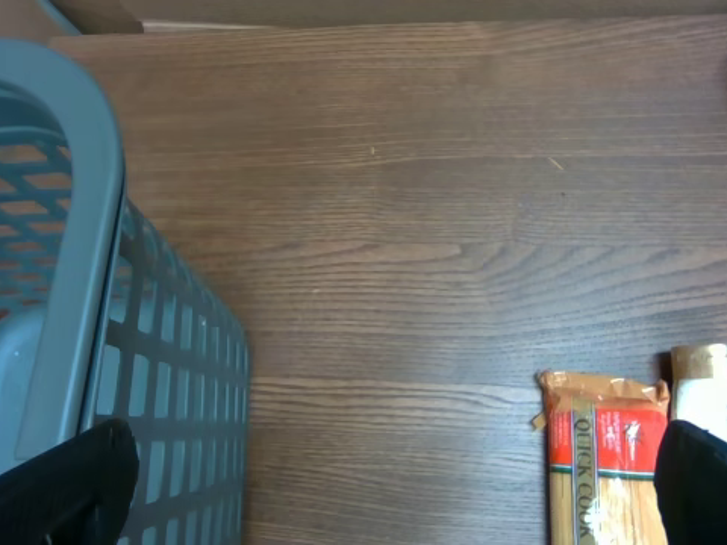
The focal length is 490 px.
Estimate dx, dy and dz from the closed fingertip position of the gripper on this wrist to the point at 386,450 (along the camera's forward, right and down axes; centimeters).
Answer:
(29.9, 1.5, 10.9)

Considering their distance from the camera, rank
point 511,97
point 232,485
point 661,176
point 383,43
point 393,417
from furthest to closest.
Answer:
point 383,43 → point 511,97 → point 661,176 → point 393,417 → point 232,485

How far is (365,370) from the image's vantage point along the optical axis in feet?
1.366

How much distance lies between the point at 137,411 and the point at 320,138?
1.119 ft

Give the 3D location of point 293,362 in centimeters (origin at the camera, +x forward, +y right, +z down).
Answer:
(42.7, -6.0, 7.8)

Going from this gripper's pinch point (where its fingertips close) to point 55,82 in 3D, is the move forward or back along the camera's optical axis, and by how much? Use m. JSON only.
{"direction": "forward", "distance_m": 0.094}

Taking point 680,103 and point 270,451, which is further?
point 680,103

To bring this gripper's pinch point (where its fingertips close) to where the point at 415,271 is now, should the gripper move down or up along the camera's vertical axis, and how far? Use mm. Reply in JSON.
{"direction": "up", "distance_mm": 35}

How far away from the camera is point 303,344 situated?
431 millimetres

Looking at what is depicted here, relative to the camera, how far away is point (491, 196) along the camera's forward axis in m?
0.449

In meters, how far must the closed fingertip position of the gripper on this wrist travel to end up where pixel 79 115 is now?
0.164

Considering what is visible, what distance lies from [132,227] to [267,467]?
25.6cm

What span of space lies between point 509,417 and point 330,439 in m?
0.146

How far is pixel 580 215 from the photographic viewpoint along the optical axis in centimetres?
43.0

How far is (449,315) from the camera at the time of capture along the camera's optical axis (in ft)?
1.378

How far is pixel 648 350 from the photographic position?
38.6cm

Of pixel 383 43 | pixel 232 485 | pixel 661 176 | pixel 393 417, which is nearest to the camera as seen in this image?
pixel 232 485

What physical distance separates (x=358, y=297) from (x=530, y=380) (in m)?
0.161

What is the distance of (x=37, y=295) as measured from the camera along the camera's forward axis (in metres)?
0.426

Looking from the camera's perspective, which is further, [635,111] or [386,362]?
[635,111]

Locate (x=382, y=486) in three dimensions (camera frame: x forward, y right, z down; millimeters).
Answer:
(386, 15, 169)

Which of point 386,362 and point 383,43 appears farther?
point 383,43

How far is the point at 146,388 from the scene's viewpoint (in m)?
0.228

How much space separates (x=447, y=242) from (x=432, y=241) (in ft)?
0.045

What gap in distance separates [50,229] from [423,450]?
0.308 metres

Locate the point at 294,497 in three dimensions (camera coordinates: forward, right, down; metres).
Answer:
(0.394, -0.054, 0.179)

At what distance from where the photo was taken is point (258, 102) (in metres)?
0.520
